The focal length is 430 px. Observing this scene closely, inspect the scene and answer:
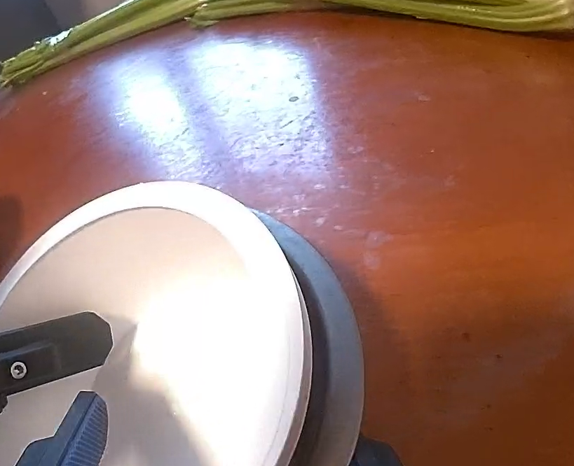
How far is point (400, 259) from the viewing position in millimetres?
173

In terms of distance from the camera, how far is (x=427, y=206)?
0.620 feet

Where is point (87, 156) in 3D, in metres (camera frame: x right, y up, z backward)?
(-0.151, 0.063, -0.306)

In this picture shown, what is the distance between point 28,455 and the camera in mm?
71

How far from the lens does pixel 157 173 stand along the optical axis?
0.850 feet

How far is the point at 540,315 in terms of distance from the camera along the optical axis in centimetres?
14.0

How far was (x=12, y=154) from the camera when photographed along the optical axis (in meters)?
0.365

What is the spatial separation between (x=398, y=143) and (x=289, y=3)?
271 mm

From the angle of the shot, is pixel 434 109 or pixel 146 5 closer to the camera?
pixel 434 109

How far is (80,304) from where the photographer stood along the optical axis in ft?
0.445

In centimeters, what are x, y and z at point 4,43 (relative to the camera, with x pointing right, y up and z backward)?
(-76.5, 58.0, -95.5)

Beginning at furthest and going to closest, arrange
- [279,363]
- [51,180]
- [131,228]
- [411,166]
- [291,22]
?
1. [291,22]
2. [51,180]
3. [411,166]
4. [131,228]
5. [279,363]

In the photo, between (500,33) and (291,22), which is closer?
(500,33)

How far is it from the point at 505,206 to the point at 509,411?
94 millimetres

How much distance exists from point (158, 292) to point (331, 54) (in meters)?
0.255

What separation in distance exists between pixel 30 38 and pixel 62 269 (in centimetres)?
133.0

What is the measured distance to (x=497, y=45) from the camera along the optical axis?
0.285 m

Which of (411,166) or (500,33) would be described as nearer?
(411,166)

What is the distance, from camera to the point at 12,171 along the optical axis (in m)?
0.336

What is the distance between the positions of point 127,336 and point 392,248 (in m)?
0.111

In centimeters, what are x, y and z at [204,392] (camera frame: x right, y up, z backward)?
(-2.5, -4.9, -12.4)

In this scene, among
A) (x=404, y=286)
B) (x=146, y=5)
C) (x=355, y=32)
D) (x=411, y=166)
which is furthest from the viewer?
(x=146, y=5)

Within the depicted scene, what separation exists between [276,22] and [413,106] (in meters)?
0.224
